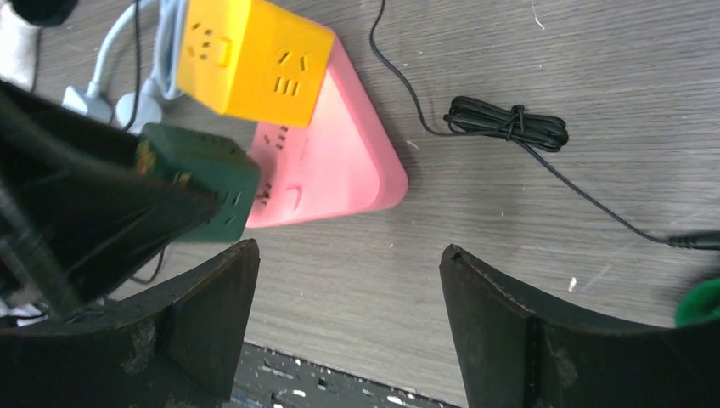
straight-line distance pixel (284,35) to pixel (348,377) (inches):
9.7
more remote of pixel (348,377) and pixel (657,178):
pixel (348,377)
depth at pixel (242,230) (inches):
9.0
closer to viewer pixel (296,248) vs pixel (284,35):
pixel (284,35)
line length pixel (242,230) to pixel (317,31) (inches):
4.9
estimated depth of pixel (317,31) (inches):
7.8
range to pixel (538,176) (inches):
8.1
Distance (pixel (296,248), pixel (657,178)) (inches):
9.2
